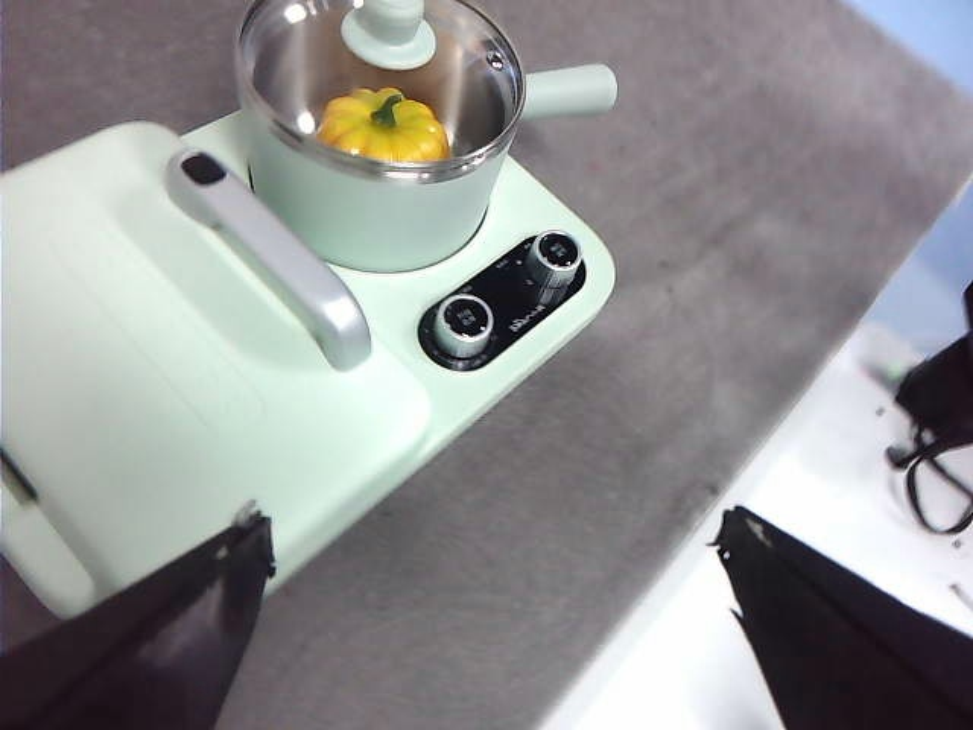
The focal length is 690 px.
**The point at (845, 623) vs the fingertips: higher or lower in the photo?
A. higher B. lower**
B.

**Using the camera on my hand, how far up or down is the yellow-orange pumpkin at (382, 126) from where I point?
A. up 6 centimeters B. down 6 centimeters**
A.

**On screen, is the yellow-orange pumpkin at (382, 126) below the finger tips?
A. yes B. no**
B.

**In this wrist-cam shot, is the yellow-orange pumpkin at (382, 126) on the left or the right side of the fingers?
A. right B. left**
B.

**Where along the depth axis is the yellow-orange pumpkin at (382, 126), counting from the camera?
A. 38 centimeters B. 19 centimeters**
A.

